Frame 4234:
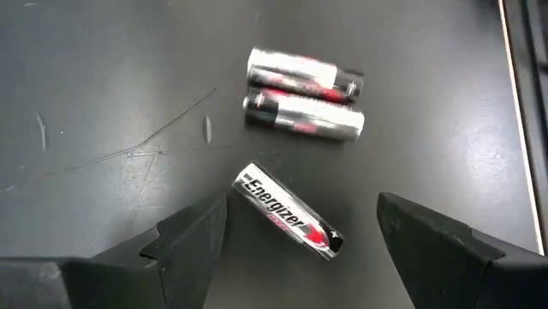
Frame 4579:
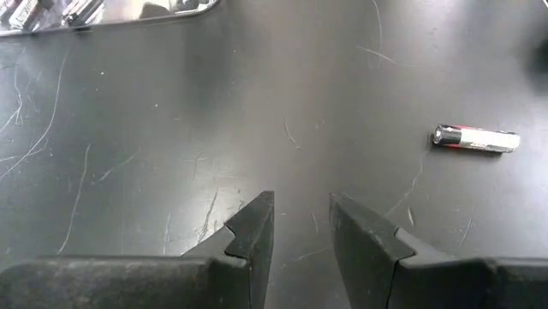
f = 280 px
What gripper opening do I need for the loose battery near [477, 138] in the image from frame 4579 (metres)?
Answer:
0.015 metres.
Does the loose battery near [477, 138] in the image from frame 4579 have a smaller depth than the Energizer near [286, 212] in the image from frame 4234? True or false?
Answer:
False.
